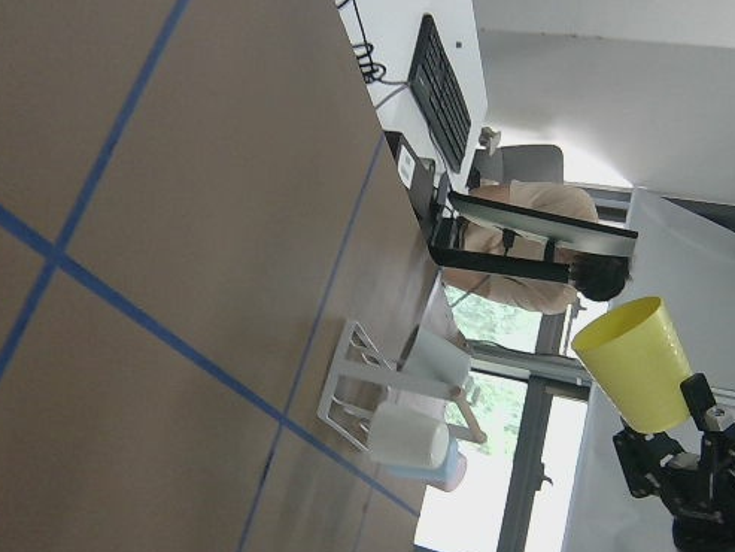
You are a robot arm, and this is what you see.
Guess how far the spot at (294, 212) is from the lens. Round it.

Around 73 cm

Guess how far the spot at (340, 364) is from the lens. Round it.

Around 89 cm

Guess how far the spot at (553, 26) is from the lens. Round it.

Around 235 cm

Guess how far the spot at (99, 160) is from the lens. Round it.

Around 47 cm

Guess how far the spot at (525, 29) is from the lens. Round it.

Around 238 cm

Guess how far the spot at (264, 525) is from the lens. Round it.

Around 78 cm

